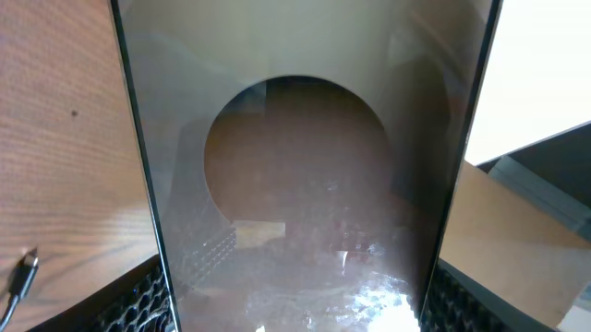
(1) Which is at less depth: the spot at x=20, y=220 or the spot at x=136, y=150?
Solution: The spot at x=20, y=220
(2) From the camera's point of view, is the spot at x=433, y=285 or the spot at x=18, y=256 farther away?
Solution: The spot at x=18, y=256
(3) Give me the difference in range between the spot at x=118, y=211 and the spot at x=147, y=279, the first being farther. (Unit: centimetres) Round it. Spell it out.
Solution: Eighteen centimetres
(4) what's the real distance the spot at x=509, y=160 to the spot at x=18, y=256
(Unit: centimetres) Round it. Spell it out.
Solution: One hundred ten centimetres
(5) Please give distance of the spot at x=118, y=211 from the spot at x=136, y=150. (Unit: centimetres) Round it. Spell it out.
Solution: Seven centimetres
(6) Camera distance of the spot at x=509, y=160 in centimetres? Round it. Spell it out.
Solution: Ninety-one centimetres
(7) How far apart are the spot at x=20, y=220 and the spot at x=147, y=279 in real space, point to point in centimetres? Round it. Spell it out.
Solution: Seventeen centimetres
